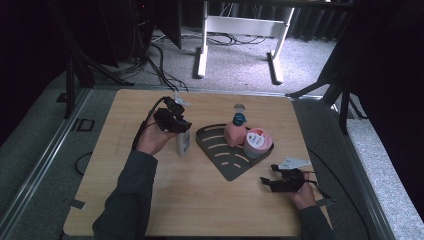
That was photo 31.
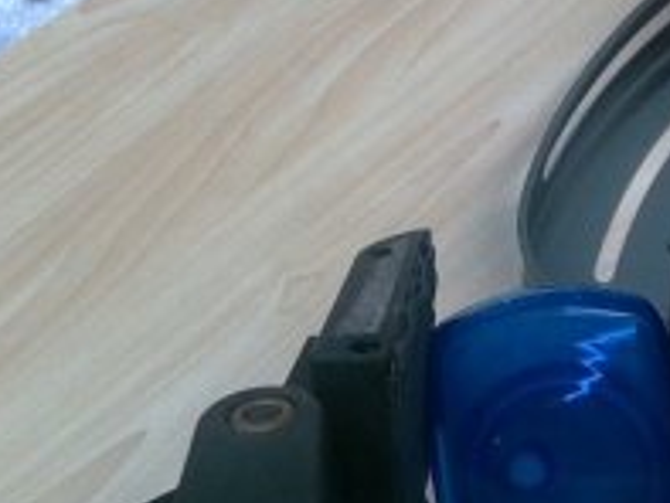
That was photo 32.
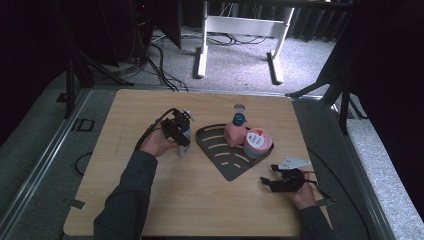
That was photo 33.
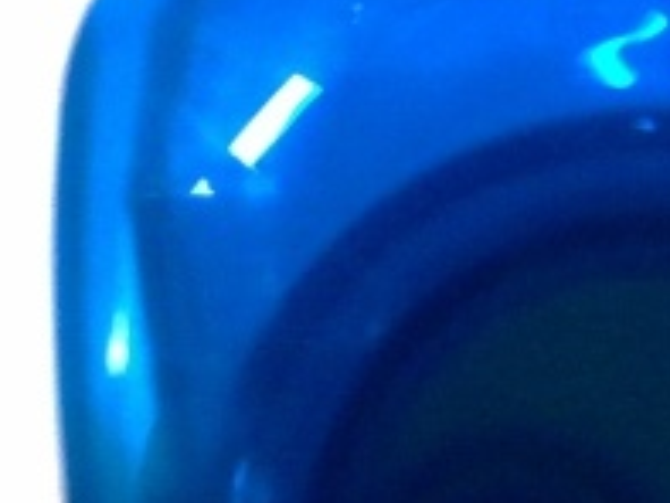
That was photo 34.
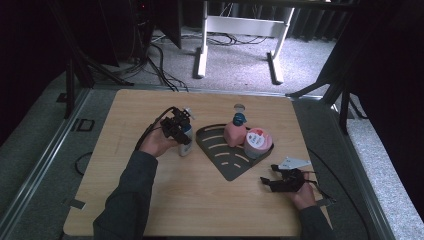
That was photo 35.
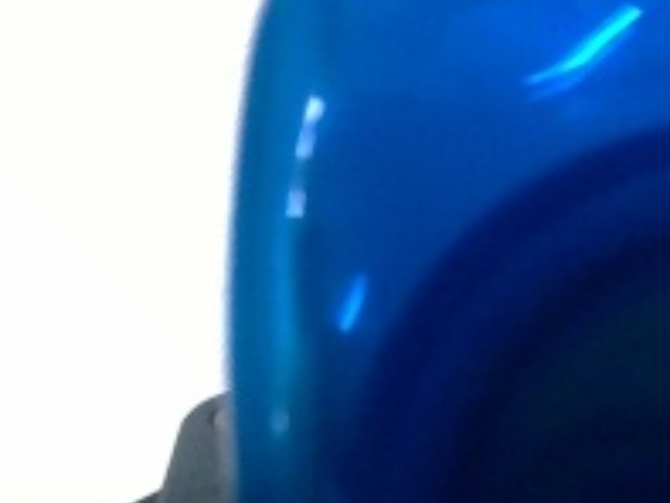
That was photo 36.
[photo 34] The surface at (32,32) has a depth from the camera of 21.8 centimeters.
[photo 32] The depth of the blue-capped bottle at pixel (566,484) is 8.5 centimeters.
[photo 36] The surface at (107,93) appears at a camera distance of 22.6 centimeters.
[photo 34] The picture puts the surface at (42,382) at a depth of 20.7 centimeters.
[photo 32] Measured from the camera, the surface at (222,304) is 29.3 centimeters away.
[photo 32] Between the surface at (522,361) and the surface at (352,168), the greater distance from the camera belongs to the surface at (352,168).
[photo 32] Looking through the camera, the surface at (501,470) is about 8.7 centimeters away.
